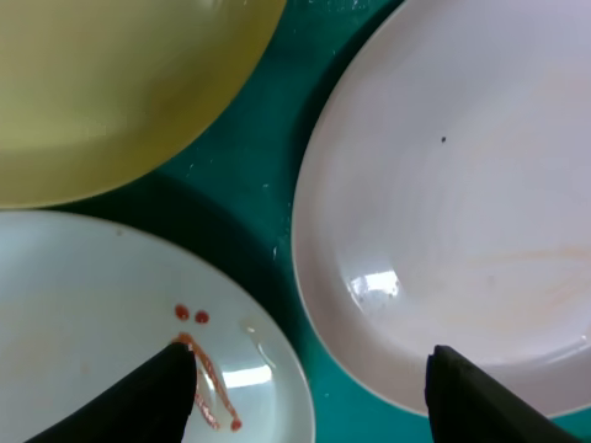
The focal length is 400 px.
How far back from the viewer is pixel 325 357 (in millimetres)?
178

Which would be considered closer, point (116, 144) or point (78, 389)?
point (116, 144)

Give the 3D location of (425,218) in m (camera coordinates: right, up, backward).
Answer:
(0.050, 0.001, -0.152)

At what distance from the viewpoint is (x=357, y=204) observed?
0.148m

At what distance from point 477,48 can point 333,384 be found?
150 mm

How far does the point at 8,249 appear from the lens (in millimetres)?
140

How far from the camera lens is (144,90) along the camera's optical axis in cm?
12.8

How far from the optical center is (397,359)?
17.5 centimetres

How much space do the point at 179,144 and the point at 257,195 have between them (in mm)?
37

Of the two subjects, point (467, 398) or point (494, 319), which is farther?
point (494, 319)

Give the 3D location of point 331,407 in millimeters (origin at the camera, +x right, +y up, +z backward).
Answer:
(17, -89, -190)

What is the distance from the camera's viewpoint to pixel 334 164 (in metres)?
0.138

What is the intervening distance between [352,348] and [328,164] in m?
0.078

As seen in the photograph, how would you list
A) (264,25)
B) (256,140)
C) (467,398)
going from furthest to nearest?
(256,140)
(264,25)
(467,398)

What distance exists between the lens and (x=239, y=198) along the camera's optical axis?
0.484 ft

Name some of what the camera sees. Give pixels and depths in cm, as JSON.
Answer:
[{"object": "yellow plate", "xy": [64, 86], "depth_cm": 12.6}]

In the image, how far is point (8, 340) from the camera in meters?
0.159

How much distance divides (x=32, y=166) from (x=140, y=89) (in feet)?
0.141
